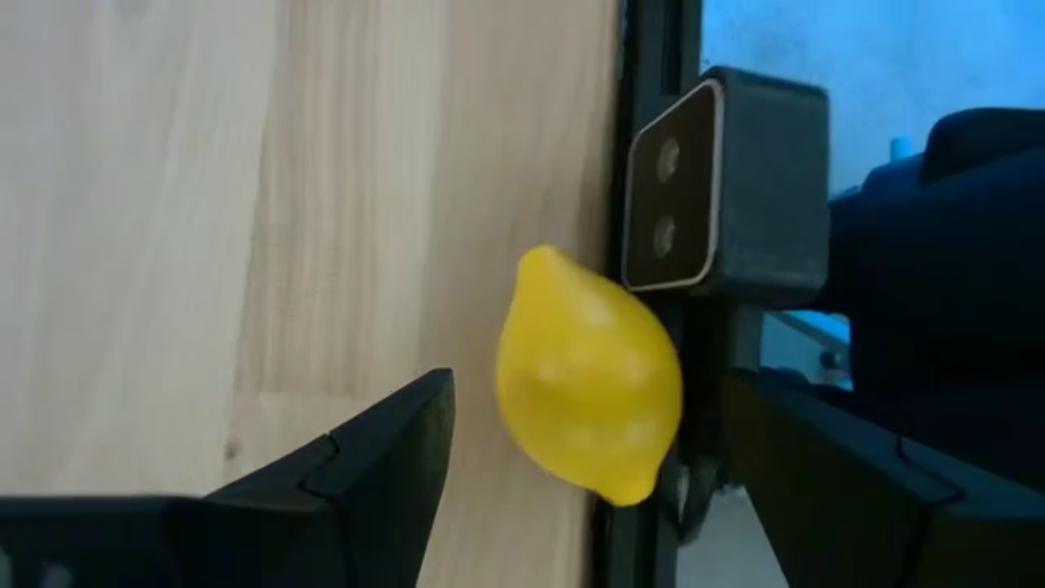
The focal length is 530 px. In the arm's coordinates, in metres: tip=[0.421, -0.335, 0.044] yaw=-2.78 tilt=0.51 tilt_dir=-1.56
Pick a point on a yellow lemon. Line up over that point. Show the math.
Yellow lemon: pixel (588, 394)
Spot straight below the gripper: (571, 390)
Offset right in the image: about 0.003 m
Offset up in the image: about -0.001 m
Image right, in the arm's axes = (cos(yaw), sin(yaw)) = (cos(-2.78), sin(-2.78)) = (-0.935, -0.354)
Image up, in the arm's axes = (-sin(yaw), cos(yaw)) = (0.354, -0.935)
Move = offset right * image right + offset up * image up = 0.003 * (-0.935, -0.354) + (-0.001) * (0.354, -0.935) = (-0.003, 0.000) m
Target = tip + move = (0.421, -0.335) + (-0.003, 0.000) = (0.418, -0.335) m
Length of the move = sqrt((-0.003)^2 + 0.000^2) = 0.003 m
Lined up to begin with (within 0.02 m)? 0.003 < 0.02, so yes
